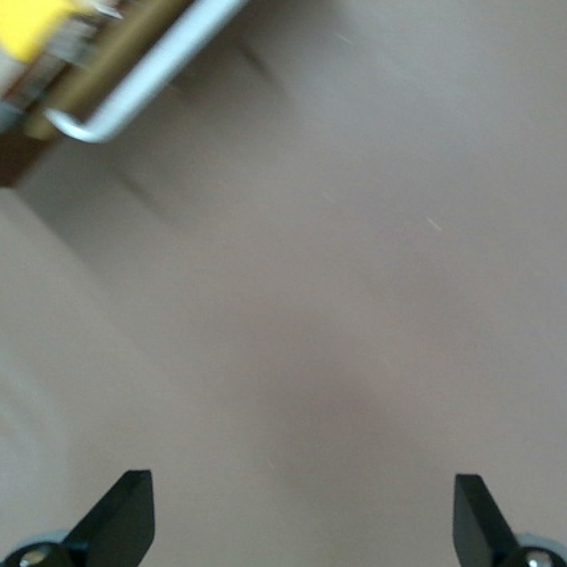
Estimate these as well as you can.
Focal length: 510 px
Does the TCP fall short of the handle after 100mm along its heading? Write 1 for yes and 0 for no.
1
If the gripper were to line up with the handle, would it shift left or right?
Left
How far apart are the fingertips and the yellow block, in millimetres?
Roughly 341mm
